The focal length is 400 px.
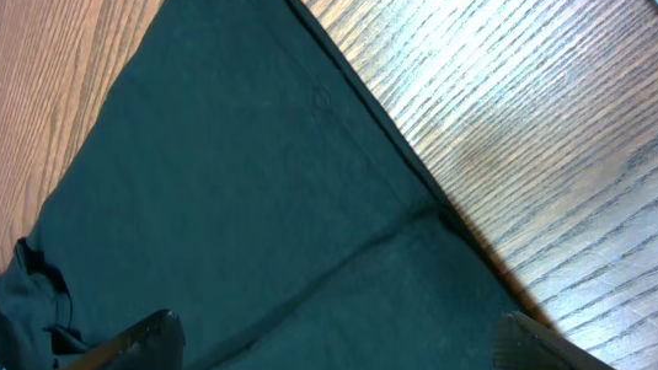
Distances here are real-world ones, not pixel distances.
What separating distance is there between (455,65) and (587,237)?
0.323ft

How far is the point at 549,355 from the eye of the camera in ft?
0.23

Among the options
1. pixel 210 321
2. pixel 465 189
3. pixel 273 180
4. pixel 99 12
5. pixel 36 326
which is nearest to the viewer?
pixel 465 189

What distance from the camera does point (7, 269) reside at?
45.5 centimetres

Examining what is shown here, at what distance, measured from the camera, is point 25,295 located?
444 millimetres

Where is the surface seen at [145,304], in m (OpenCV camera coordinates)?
(-0.163, 0.106, 0.356)

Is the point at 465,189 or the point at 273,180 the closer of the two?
the point at 465,189

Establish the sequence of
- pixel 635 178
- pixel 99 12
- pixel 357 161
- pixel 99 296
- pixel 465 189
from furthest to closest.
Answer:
pixel 99 296
pixel 99 12
pixel 357 161
pixel 465 189
pixel 635 178

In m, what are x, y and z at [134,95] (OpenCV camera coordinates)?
(-0.139, -0.064, 0.287)

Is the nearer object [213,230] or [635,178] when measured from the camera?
[635,178]

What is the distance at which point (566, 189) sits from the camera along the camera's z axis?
6.91 inches

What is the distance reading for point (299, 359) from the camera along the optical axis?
28.5cm

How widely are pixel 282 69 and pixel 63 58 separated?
0.674 ft

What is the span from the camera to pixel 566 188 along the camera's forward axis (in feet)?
0.58

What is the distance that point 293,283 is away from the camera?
10.51 inches

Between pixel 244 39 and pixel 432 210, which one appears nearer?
pixel 432 210

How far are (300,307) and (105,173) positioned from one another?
0.650 feet

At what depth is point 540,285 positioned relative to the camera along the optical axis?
19.2 cm

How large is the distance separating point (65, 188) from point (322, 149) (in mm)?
272

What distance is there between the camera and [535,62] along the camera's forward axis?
0.17 metres

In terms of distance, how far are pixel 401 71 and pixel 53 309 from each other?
447mm

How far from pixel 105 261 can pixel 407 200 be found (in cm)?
29.8

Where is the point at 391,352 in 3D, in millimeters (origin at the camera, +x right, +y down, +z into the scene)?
(39, 104, 245)
